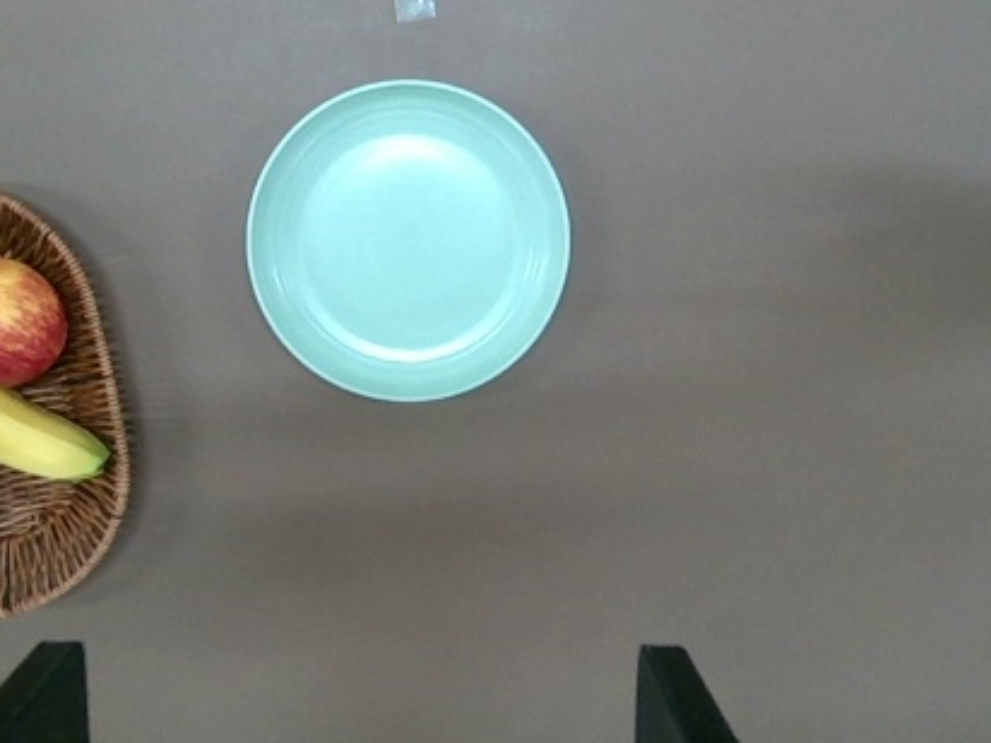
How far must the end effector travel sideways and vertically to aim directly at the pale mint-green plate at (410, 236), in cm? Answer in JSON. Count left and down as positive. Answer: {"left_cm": -0.1, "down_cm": -7.3}
